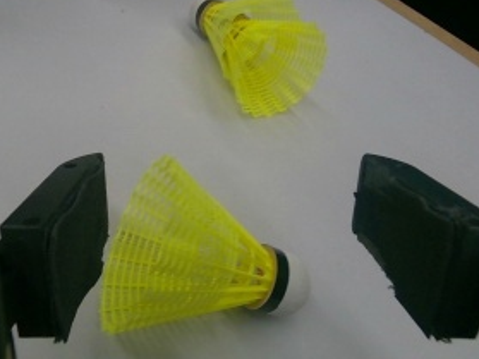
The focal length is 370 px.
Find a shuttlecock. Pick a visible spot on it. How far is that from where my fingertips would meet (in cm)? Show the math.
Where the fingertips would meet: pixel (227, 174), depth ≈ 11.2 cm
Shuttlecock: pixel (189, 268), depth ≈ 12.2 cm
Forward = object depth - fingertip depth = 12.2 - 11.2 = 1.0 cm
Right of the fingertips ≈ -1.2 cm
Down from the fingertips ≈ 3.2 cm
Distance = sqrt(forward^2 + right^2 + down^2) = sqrt(1.0^2 + (-1.2)^2 + 3.2^2) = 3.6 cm
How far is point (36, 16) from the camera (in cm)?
25.6
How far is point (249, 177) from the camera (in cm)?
20.8
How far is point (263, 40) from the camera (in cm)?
23.4
